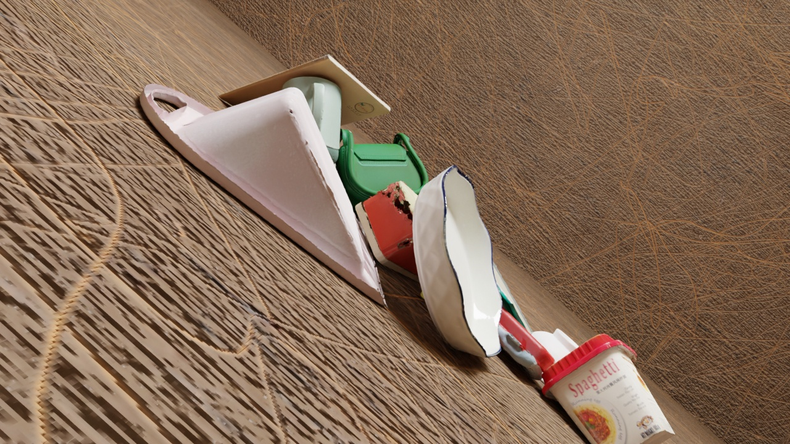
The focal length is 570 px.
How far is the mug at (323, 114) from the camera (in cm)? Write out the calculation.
Endpoints: (285, 82), (338, 158)
Physical size ≈ 12.3 cm
Size in the image = √((338 − 285)² + (158 − 82)²) = 93 px
Distance = focal length × physical size / size in the image = 570 × 12.3 / 93 = 75.4 cm
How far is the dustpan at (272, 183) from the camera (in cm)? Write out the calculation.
Endpoints: (139, 98), (379, 281)
Physical size ≈ 31.6 cm
Size in the image = √((379 − 139)² + (281 − 98)²) = 302 px
Distance = focal length × physical size / size in the image = 570 × 31.6 / 302 = 59.6 cm
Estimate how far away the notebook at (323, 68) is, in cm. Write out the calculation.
Endpoints: (238, 87), (387, 112)
Physical size ≈ 22.0 cm
Size in the image = √((387 − 238)² + (112 − 87)²) = 151 px
Distance = focal length × physical size / size in the image = 570 × 22.0 / 151 = 83.0 cm
